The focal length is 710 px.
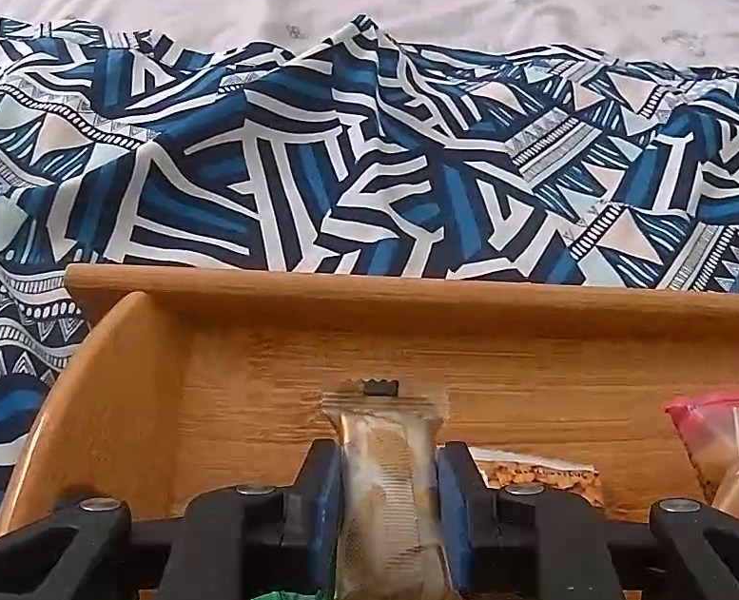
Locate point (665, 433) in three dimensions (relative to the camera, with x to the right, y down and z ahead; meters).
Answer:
(0.100, 0.046, 0.224)

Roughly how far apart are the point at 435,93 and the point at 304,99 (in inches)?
3.09

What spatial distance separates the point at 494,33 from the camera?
1.457 feet

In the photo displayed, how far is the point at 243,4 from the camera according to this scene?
440 millimetres

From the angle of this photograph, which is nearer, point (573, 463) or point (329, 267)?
point (573, 463)

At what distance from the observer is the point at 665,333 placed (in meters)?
0.249

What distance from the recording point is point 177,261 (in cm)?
26.7

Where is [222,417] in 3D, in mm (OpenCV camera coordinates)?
(-45, 36, 212)

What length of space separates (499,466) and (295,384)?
68mm

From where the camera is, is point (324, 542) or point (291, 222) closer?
point (324, 542)

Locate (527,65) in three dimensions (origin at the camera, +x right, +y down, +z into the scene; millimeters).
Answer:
(92, -138, 396)

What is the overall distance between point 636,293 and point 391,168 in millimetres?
122

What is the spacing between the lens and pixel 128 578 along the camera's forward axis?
89 millimetres

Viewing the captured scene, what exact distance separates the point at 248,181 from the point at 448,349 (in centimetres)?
12.0

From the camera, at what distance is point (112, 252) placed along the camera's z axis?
0.874 ft

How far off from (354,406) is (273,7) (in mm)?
356

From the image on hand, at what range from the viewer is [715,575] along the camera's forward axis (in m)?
0.072

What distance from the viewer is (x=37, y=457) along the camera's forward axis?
0.159 m

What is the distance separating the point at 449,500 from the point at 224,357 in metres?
0.126

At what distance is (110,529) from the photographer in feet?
0.286

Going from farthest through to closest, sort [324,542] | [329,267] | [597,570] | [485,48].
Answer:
[485,48] → [329,267] → [324,542] → [597,570]

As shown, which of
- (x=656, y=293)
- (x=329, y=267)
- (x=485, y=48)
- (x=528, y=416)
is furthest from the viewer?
(x=485, y=48)

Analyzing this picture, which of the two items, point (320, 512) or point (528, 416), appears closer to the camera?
point (320, 512)
